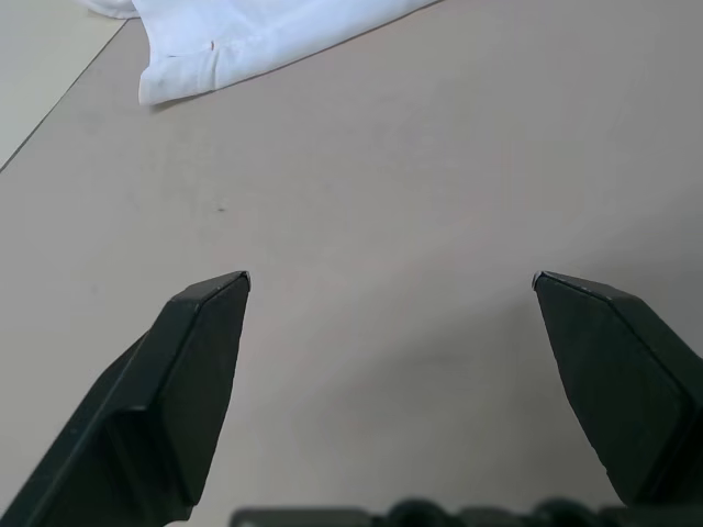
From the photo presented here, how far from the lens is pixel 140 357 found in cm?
6.3

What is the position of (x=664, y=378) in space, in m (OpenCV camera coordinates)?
(0.046, 0.017, 0.062)

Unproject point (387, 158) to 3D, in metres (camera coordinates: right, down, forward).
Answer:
(0.013, -0.040, 0.163)

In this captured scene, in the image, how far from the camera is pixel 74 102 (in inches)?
10.00

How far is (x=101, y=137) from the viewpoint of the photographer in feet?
0.756

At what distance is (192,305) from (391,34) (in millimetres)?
166

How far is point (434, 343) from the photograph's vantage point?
0.119 metres

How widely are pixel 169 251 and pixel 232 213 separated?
0.032 metres

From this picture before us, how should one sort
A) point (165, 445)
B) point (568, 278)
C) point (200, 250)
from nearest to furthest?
point (165, 445), point (568, 278), point (200, 250)

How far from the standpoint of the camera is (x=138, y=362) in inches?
2.46

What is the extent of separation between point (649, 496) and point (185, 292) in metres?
0.083

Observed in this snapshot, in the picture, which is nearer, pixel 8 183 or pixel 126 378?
pixel 126 378

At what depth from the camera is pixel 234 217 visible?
0.580 ft

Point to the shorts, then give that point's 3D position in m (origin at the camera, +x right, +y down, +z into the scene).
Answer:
(221,49), at (-0.065, -0.108, 0.214)

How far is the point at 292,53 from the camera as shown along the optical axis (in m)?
0.203

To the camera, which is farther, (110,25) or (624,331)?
(110,25)

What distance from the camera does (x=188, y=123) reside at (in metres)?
0.210

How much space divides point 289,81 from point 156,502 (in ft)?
0.600
